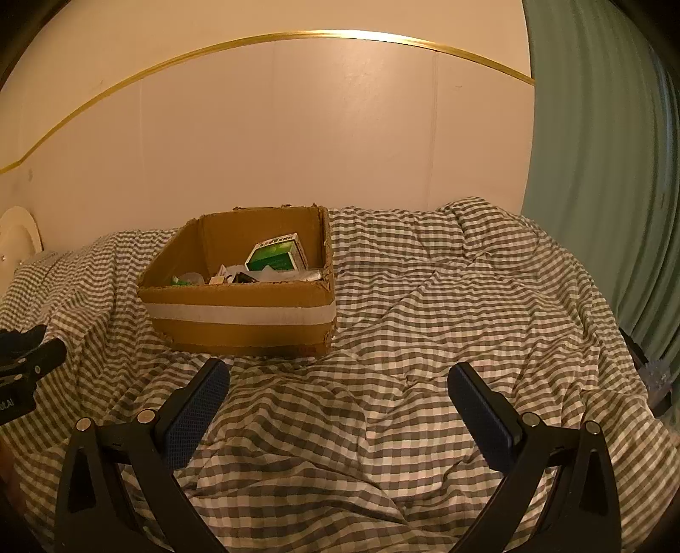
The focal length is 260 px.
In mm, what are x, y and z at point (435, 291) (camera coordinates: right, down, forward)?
(189, 16, 481)

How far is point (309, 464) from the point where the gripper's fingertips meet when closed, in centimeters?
13.5

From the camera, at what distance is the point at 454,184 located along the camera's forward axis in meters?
0.613

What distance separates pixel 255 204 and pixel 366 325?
44.3 centimetres

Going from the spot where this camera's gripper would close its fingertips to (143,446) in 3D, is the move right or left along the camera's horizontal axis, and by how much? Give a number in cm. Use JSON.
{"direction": "left", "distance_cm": 5.7}

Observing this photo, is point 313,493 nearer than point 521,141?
Yes

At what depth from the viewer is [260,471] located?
6.92 inches

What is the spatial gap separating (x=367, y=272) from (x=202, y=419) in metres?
0.467

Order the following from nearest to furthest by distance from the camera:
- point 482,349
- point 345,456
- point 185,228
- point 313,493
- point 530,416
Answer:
point 530,416
point 313,493
point 345,456
point 482,349
point 185,228

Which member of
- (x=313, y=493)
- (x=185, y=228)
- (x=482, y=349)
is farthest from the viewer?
(x=185, y=228)

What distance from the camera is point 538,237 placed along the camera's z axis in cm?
47.4

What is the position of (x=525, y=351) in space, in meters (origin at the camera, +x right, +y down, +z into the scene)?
(0.309, 0.111, 0.338)

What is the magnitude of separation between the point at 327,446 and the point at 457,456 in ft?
0.509

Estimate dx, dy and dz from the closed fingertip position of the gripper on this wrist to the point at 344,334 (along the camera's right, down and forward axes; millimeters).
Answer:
(10, 48, 296)

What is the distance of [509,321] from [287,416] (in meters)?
0.399

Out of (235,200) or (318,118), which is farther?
(235,200)

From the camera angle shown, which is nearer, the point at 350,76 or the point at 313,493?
the point at 313,493

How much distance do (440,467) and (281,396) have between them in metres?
0.199

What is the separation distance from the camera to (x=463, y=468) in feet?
0.711

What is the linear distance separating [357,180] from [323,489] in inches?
24.77

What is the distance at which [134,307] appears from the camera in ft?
1.427

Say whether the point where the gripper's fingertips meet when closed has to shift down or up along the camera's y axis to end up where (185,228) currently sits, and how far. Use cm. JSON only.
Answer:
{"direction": "up", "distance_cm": 14.1}

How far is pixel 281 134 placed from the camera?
557 millimetres

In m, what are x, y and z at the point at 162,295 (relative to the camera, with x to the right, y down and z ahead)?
(-0.234, 0.015, 0.295)

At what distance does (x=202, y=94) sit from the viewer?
46.8 centimetres

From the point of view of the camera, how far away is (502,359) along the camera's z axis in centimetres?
33.9

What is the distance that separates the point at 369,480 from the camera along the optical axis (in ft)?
0.695
